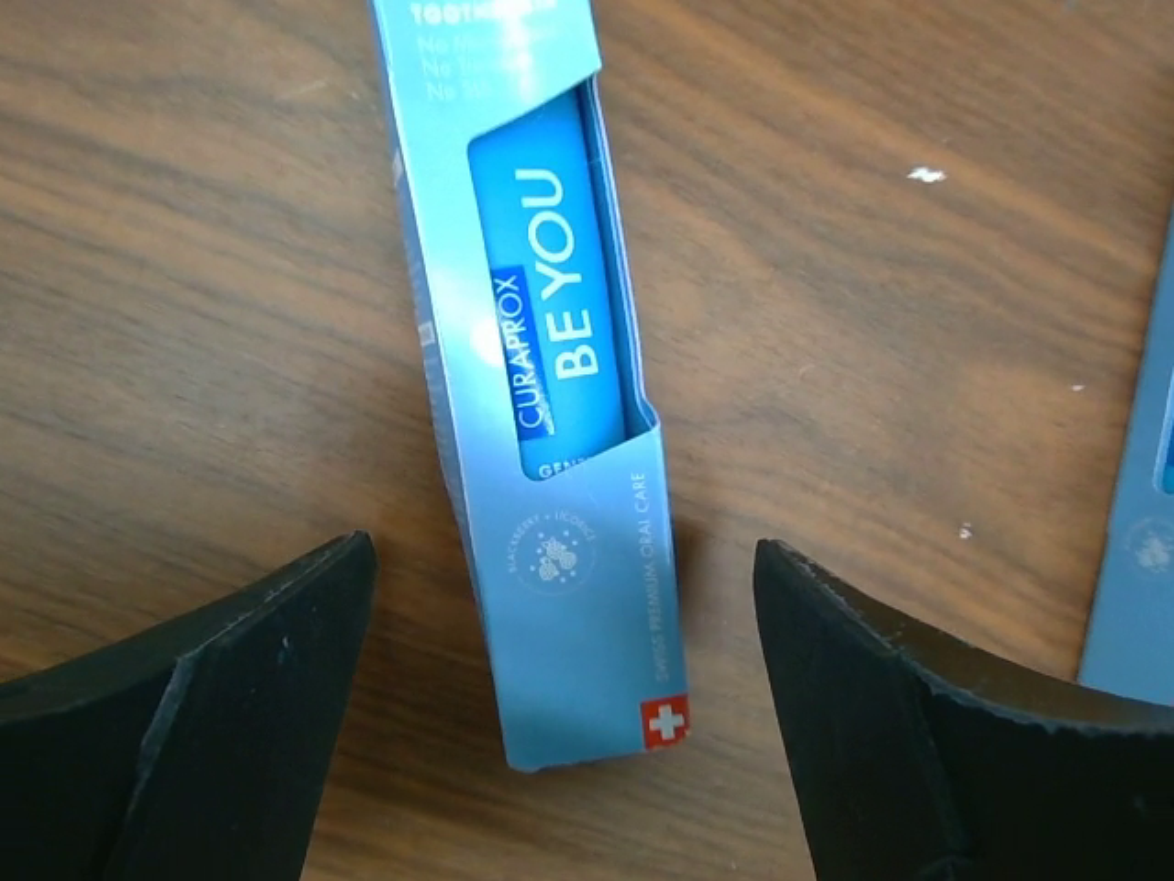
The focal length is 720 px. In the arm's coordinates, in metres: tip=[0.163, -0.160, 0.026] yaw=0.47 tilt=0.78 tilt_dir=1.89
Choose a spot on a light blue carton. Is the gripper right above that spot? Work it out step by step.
Light blue carton: pixel (564, 527)
Spot straight below the gripper: (559, 564)
Error right in the picture ≈ -0.001 m
Error up in the picture ≈ 0.011 m
Picture right, in the arm's axes = (cos(yaw), sin(yaw)) = (cos(0.47), sin(0.47)) = (0.892, 0.453)
Picture up, in the arm's axes = (-sin(yaw), cos(yaw)) = (-0.453, 0.892)
Move = error right × picture right + error up × picture up = -0.001 × (0.892, 0.453) + 0.011 × (-0.453, 0.892) = (-0.006, 0.009) m
New position = tip + move = (0.163, -0.160) + (-0.006, 0.009) = (0.157, -0.151) m
Length of the move = √((-0.006)² + 0.009²) = 0.011 m
Lined up (within 0.02 m)? 0.011 < 0.02, so yes
